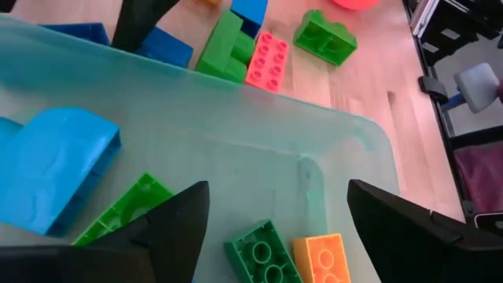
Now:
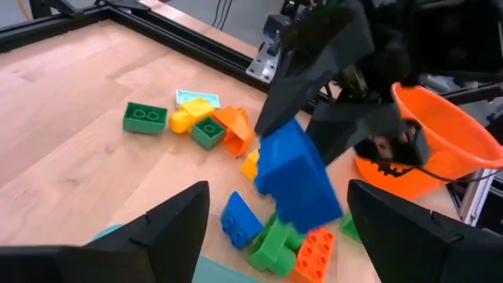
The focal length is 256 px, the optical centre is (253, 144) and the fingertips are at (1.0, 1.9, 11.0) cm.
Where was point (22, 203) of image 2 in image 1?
out of view
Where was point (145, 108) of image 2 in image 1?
out of view
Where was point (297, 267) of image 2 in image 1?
[249, 78]
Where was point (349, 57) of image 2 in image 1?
out of view
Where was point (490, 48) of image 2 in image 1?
out of view
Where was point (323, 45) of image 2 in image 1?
out of view
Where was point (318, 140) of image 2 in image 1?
out of view
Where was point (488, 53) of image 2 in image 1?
out of view
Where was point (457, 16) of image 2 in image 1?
out of view
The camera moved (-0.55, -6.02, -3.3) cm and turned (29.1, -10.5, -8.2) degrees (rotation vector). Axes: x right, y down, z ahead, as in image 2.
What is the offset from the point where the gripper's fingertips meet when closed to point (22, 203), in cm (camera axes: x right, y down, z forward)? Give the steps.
Match in image 1: out of view, so can't triangulate
Estimated depth ~ 21.8 cm
Right of the camera ~ -20.0 cm
Down from the camera ~ 5.1 cm
Offset = (right, down, depth) - fingertips = (-20.0, 5.1, 21.8) - (1.0, 1.9, 11.0) = (-21.0, 3.2, 10.8) cm
Between the fingers? no
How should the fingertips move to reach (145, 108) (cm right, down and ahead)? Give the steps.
Match in image 1: out of view, so can't triangulate
Estimated depth ~ 31.4 cm
Right of the camera = (x - centre x) * depth / focal length = (145 - 253) * 31.4 / 256 = -13.2 cm
Down from the camera = (y - centre y) * depth / focal length = (108 - 144) * 31.4 / 256 = -4.4 cm
Offset = (right, down, depth) - fingertips = (-13.2, -4.4, 31.4) - (1.0, 1.9, 11.0) = (-14.2, -6.3, 20.4) cm
Between the fingers? no
